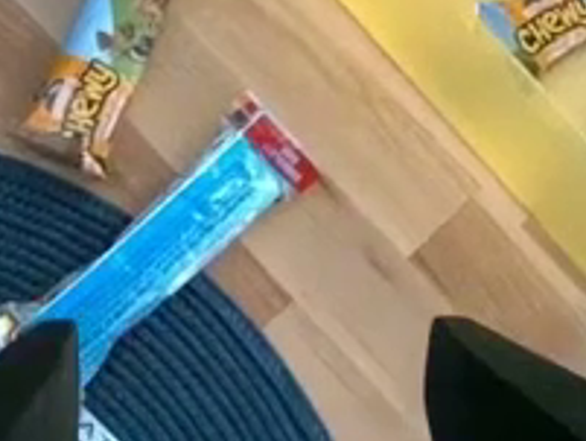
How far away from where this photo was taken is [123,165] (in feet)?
1.147

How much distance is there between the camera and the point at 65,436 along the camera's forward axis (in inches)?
3.56

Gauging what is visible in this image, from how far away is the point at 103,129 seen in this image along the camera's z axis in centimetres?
33.6

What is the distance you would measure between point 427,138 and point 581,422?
1.020 feet

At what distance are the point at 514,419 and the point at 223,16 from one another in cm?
31.0

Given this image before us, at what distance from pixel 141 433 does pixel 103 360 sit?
2.8cm

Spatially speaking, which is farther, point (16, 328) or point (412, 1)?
point (412, 1)

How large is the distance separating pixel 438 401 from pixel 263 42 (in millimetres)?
292

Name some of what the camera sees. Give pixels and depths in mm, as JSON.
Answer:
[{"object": "long blue bar", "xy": [144, 235], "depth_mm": 318}]

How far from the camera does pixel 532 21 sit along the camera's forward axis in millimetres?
390

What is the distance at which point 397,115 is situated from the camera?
1.263 feet

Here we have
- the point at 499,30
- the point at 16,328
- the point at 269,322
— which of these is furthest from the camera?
the point at 499,30

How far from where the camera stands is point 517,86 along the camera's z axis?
338mm

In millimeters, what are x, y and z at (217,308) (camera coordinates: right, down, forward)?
(-28, 32, 344)

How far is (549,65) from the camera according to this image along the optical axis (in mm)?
391

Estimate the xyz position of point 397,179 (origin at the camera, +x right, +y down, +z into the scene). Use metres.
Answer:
(0.040, -0.016, 0.378)

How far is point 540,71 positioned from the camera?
0.389 meters

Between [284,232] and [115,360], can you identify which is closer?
[115,360]
